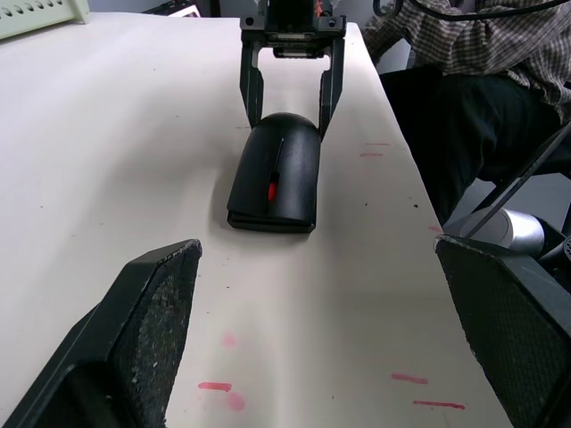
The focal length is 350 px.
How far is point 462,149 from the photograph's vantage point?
0.855 m

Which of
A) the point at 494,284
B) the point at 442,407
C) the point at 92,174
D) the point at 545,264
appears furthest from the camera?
the point at 545,264

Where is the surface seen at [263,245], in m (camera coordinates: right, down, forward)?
(-0.015, 0.019, 0.218)

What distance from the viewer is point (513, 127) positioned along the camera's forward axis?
0.864 m

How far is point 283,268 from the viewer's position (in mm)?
204

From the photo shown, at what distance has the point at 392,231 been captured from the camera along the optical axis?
0.230 metres

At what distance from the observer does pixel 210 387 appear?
0.152 metres

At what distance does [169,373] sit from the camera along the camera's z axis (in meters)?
0.076

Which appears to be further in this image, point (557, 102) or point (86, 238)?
point (557, 102)

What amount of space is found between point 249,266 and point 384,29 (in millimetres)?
953

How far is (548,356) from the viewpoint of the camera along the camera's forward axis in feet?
0.197

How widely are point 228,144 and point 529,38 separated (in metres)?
0.864

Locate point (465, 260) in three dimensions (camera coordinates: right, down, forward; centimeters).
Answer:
(4.4, 1.1, 8.7)

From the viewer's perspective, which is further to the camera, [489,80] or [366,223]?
[489,80]

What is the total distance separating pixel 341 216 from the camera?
240mm

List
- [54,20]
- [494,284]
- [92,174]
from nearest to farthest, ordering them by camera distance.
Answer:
[494,284] < [92,174] < [54,20]

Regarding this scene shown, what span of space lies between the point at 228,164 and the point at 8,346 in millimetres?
180

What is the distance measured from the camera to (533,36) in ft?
2.631

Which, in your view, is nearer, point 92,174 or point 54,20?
point 92,174

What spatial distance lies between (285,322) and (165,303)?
11.1 centimetres

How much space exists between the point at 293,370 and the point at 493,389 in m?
0.097

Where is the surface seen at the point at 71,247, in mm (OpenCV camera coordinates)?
(-133, 20, 215)

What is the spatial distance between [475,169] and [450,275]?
88.5 centimetres
